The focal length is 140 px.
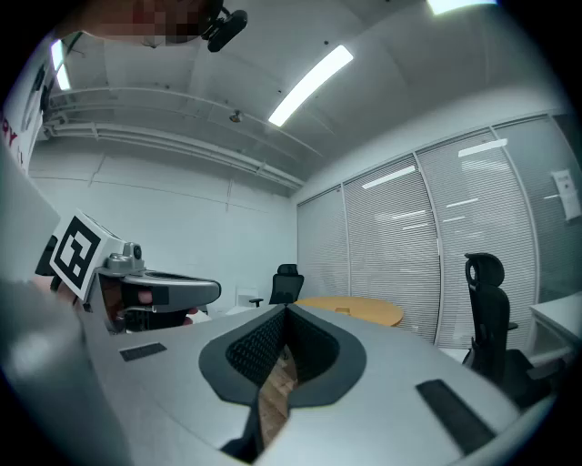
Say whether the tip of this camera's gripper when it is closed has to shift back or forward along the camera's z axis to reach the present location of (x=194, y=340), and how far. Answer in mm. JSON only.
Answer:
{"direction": "back", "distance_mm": 51}

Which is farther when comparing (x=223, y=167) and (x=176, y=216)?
(x=223, y=167)

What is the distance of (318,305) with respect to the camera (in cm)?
115.7

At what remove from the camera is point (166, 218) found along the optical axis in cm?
154.3

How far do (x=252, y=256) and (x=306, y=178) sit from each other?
1.691 metres

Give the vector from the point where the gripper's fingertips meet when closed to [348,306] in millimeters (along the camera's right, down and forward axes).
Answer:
(522, 582, 970)

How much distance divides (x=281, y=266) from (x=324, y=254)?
0.647 metres

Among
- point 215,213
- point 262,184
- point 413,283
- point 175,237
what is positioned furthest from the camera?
point 262,184

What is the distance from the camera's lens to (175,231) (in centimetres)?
158.7

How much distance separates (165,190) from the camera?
157.5 centimetres

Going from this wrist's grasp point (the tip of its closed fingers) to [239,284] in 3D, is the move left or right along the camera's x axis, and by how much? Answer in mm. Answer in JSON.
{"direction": "left", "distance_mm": 750}

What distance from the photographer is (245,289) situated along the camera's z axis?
1860 mm

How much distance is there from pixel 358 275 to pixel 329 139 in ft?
7.263

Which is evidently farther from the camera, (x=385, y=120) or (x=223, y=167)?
(x=223, y=167)

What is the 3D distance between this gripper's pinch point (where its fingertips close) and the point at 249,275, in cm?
209.6

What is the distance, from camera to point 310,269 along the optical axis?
7.003 feet

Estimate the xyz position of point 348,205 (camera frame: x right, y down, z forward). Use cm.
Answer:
(78.7, -39.0, 174.6)

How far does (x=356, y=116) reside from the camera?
1.654 metres

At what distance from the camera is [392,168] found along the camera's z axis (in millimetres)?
1291

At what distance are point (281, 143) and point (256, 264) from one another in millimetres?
2171

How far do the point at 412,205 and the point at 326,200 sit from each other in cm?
118.3

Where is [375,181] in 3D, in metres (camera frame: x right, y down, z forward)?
(1.036, -0.643, 1.463)

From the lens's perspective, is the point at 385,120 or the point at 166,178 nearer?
the point at 385,120

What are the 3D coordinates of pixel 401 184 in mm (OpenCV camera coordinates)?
(1211, -544, 1209)

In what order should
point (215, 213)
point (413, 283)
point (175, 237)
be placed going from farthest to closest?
1. point (215, 213)
2. point (175, 237)
3. point (413, 283)

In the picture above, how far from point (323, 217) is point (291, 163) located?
57.68 inches

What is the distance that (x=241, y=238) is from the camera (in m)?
2.075
